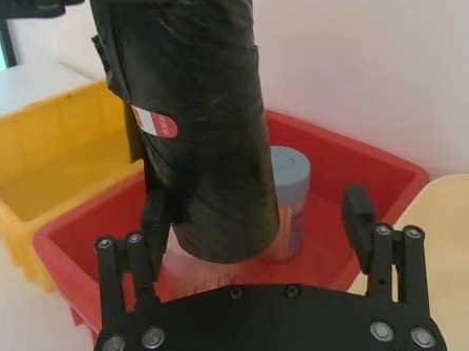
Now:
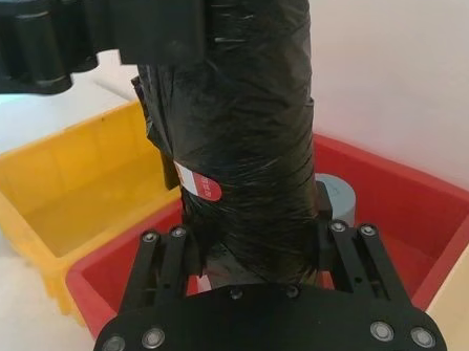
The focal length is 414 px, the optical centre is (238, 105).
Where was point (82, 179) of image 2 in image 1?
[46, 155]
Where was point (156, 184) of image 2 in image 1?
[122, 160]
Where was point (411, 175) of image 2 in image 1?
[362, 148]
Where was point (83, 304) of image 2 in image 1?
[51, 263]
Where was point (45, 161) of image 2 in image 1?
[8, 136]
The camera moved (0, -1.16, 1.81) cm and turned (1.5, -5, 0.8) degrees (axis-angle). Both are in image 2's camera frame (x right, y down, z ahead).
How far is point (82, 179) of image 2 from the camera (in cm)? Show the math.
Same point in image 1: (46, 155)
Lens distortion: small
Corrected for the turn = (46, 155) rotated by (-1.5, 5, -0.8) degrees = (88, 166)
Disparity in y = 166 − 179 = -13 px
Pixels from centre = 166 − 105 = 61 px
Depth = (focal length × move down − pixels from centre × move ahead) ÷ disparity = (414 × (-1.16) − 61 × 1.81) ÷ (-13) = (-480.24 − 110.41) ÷ (-13) = -590.65 ÷ (-13) = 45.4 cm
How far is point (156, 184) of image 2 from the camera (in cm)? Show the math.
Same point in image 1: (122, 160)
Lens distortion: small
Corrected for the turn = (122, 160) rotated by (-1.5, 5, -0.8) degrees = (161, 171)
Disparity in y = 171 − 184 = -13 px
Pixels from centre = 171 − 105 = 66 px
Depth = (focal length × move down − pixels from centre × move ahead) ÷ disparity = (414 × (-1.16) − 66 × 1.81) ÷ (-13) = (-480.24 − 119.46) ÷ (-13) = -599.7 ÷ (-13) = 46.1 cm
